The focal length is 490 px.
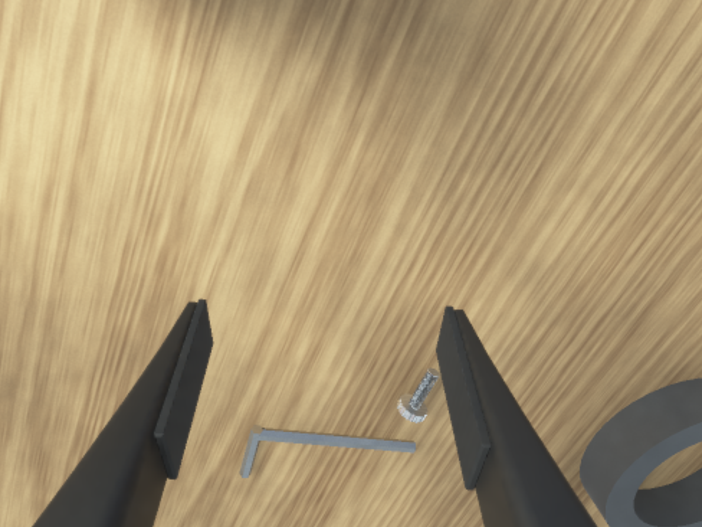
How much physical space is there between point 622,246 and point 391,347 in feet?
0.36

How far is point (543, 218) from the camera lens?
0.678 feet

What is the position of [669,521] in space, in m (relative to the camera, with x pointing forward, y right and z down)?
(0.305, 0.185, 0.150)

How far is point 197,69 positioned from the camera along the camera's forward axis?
0.504 feet

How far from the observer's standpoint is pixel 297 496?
0.27 m

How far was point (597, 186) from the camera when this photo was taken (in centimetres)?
20.3

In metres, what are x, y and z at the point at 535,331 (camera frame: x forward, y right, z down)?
(0.239, 0.087, 0.032)

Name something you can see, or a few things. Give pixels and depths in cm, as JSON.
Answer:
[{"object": "bolt", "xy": [415, 399], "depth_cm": 23.6}, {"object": "hex key", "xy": [317, 439], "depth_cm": 24.5}]

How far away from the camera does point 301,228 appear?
19.0 cm

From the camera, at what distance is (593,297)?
234 mm

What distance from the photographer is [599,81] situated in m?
0.18

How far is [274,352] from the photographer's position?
21.9 centimetres
